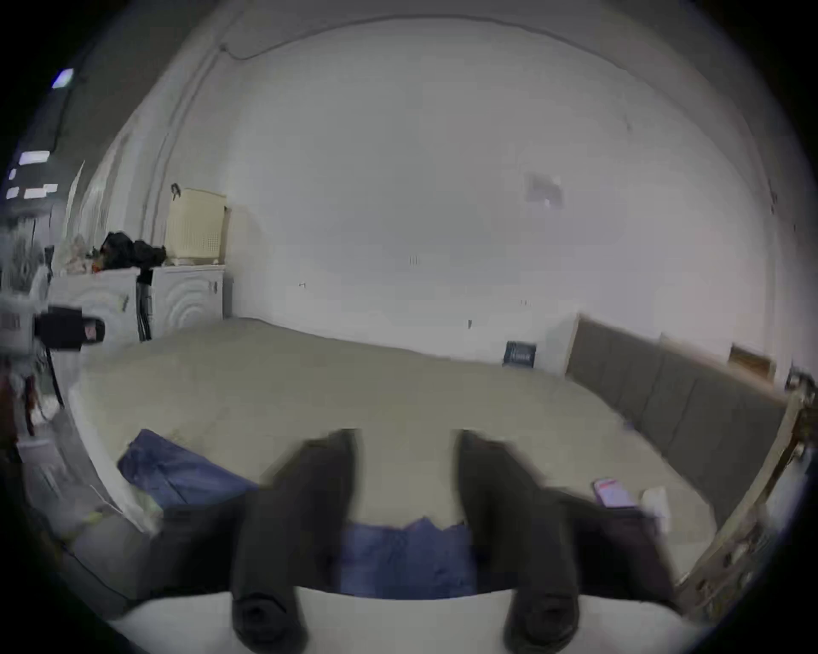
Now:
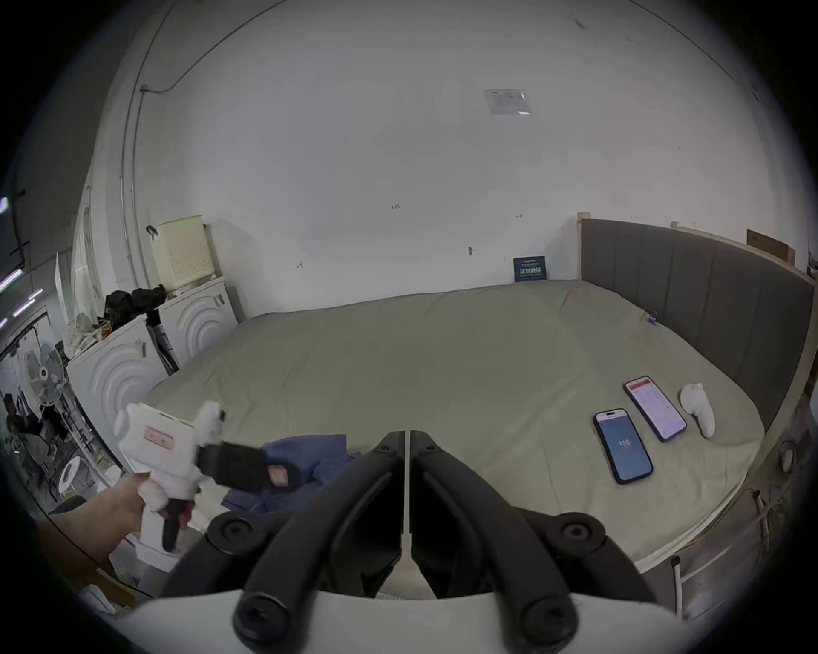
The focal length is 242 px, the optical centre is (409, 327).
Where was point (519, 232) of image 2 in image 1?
[519, 318]
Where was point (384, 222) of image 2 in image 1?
[398, 272]
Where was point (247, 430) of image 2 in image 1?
[212, 438]
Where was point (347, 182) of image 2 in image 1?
[376, 221]
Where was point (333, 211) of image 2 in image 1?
[353, 244]
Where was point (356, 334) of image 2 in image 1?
[343, 373]
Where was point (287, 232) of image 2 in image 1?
[303, 247]
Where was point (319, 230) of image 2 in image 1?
[333, 258]
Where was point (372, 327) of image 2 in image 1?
[359, 371]
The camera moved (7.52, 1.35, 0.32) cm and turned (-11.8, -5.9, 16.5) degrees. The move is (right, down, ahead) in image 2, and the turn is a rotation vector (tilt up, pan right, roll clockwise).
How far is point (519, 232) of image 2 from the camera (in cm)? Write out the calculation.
In image 1: (519, 318)
Lens distortion: too large to triangulate
Estimated depth ~ 108.7 cm
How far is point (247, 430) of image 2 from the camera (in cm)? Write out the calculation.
In image 1: (212, 438)
Lens distortion: too large to triangulate
Estimated depth ~ 44.8 cm
